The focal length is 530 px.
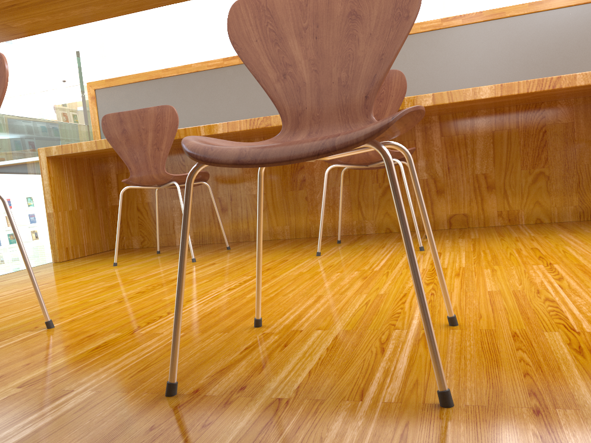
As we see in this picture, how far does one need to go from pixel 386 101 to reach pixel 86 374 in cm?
146

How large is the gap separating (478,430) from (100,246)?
2840 mm

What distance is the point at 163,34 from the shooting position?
10.9 metres

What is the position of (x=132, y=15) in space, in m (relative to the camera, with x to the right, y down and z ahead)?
(-3.33, -4.21, 10.79)

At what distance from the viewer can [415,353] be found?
0.88 metres

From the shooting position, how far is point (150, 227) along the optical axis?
3.12 m

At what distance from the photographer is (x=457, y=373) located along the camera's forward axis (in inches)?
30.8

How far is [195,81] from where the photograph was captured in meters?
2.99

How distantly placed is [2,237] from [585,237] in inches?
99.0

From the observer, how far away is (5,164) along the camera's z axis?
2553mm

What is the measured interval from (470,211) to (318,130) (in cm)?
175

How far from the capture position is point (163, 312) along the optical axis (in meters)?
1.37

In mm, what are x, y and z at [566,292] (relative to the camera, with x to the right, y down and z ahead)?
(609, 159, 1182)

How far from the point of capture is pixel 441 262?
170 centimetres

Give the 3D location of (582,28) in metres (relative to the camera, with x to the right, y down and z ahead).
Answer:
(1.30, -0.87, 2.38)

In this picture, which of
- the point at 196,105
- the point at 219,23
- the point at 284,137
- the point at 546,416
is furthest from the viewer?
the point at 219,23

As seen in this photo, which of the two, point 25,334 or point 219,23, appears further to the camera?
point 219,23

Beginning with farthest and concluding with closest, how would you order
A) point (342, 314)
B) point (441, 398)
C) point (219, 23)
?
point (219, 23) → point (342, 314) → point (441, 398)

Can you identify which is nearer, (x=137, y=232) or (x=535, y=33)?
(x=535, y=33)

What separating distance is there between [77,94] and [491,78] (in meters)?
5.19

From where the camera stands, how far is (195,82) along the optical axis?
9.80 ft

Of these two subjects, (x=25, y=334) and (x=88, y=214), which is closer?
(x=25, y=334)

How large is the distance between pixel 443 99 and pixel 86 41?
1017 cm
